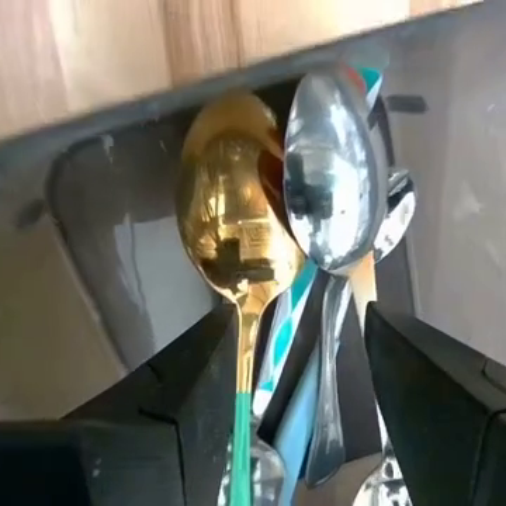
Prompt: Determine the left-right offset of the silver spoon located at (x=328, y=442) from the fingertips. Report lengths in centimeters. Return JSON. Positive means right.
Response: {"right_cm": 1.6}

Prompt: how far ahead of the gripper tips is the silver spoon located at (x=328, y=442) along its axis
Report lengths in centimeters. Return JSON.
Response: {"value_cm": 6.5}

